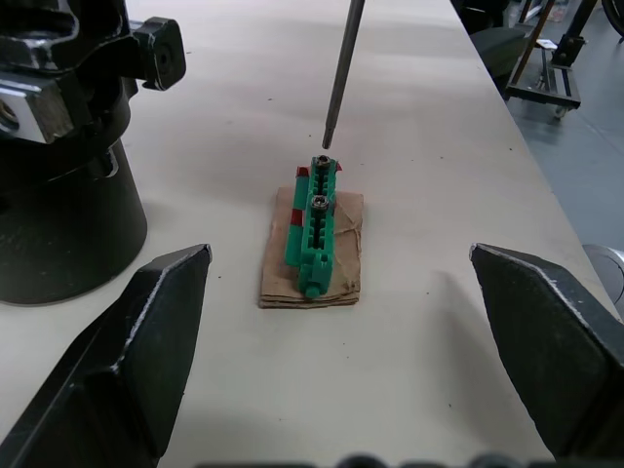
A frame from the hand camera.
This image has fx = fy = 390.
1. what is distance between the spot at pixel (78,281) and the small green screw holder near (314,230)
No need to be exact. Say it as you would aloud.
six centimetres
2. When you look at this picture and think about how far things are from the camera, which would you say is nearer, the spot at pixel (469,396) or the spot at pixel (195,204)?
the spot at pixel (469,396)
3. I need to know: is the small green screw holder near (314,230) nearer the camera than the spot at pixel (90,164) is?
nope
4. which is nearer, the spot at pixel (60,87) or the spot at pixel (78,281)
the spot at pixel (60,87)
